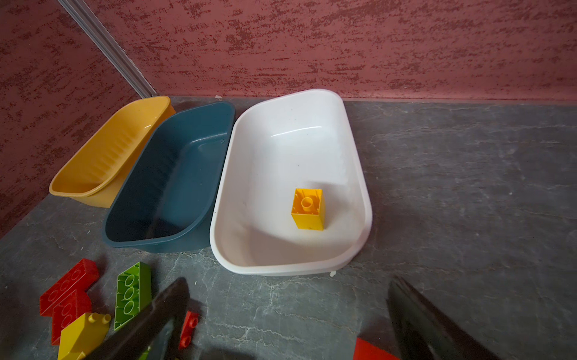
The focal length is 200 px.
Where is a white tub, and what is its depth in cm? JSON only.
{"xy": [291, 148], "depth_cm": 34.0}
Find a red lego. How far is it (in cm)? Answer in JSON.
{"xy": [83, 275], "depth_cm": 28.5}
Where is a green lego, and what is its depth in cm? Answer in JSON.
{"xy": [133, 288], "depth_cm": 25.2}
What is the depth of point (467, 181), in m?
0.24
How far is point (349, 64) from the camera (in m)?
0.36
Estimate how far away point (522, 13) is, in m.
0.23
